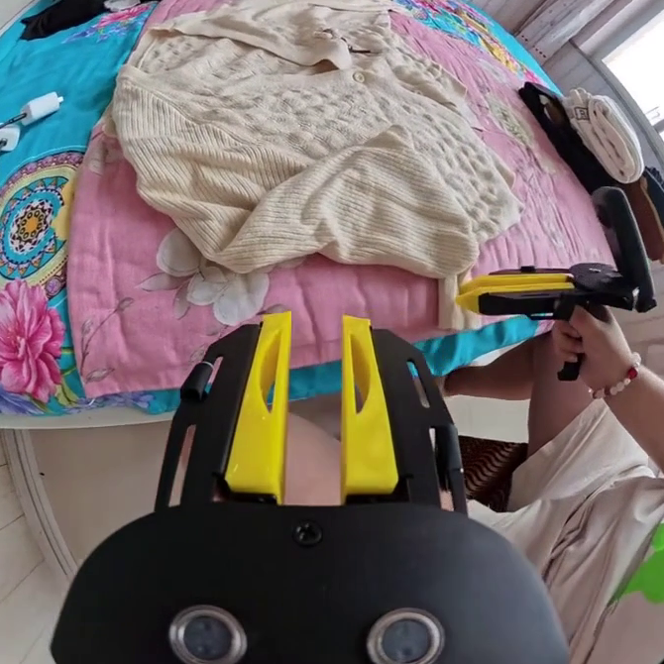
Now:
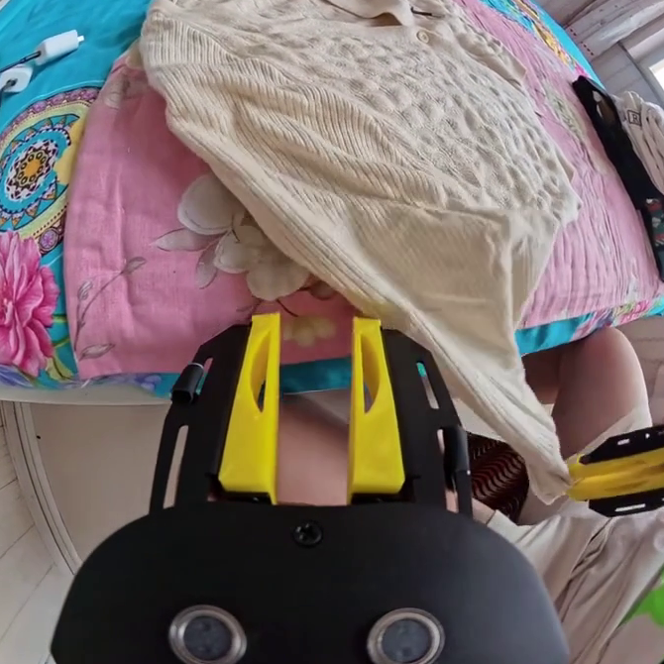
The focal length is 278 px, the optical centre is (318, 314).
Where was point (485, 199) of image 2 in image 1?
[415, 220]
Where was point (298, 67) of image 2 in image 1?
[244, 128]
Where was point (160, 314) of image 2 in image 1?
[147, 342]
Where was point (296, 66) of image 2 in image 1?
[242, 128]
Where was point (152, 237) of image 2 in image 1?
[137, 281]
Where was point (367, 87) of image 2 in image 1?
[302, 139]
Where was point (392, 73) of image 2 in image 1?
[327, 120]
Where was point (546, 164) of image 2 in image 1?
[483, 176]
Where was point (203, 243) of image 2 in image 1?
[178, 283]
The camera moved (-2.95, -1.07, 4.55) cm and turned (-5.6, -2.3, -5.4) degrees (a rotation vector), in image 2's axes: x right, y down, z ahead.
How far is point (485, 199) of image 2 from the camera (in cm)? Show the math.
Same point in image 1: (415, 220)
Lens distortion: too large to triangulate
Estimated depth: about 22.0 cm
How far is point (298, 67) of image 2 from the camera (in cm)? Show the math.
Same point in image 1: (244, 128)
Lens distortion: too large to triangulate
Estimated depth: about 17.5 cm
